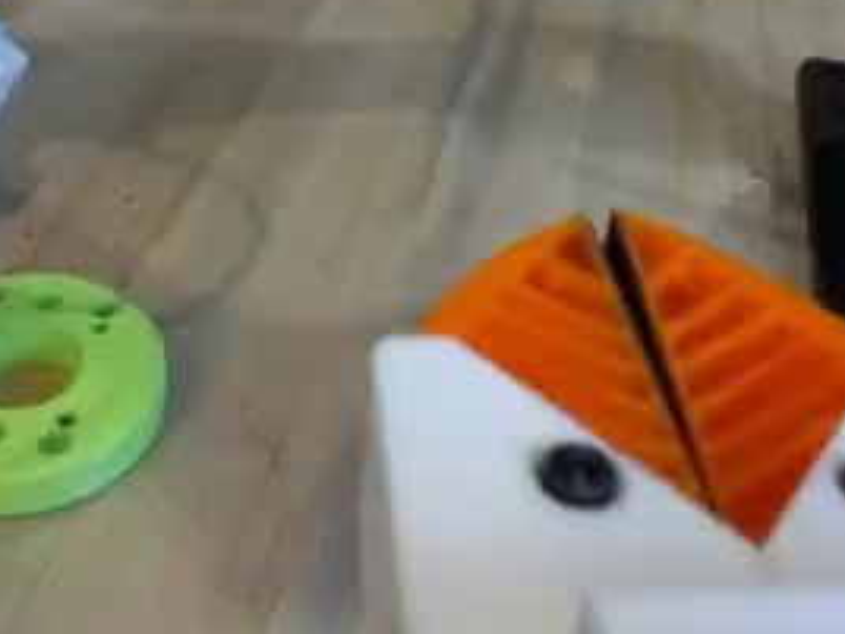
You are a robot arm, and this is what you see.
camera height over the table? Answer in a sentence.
The camera is 11.1 inches above the table.
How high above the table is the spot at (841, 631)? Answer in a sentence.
The spot at (841, 631) is 8.7 inches above the table.
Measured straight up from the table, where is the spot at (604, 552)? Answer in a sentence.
The spot at (604, 552) is 8.4 inches above the table.
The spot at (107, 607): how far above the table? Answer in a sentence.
Relative to the table, the height of the spot at (107, 607) is 0.0 inches.
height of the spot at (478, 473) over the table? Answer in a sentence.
Measured up from the table, the spot at (478, 473) is at 8.3 inches.
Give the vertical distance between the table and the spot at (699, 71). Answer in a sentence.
Relative to the table, the height of the spot at (699, 71) is 0.0 inches.
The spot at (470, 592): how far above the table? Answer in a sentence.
Relative to the table, the height of the spot at (470, 592) is 8.4 inches.
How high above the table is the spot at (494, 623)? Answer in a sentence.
The spot at (494, 623) is 8.4 inches above the table.
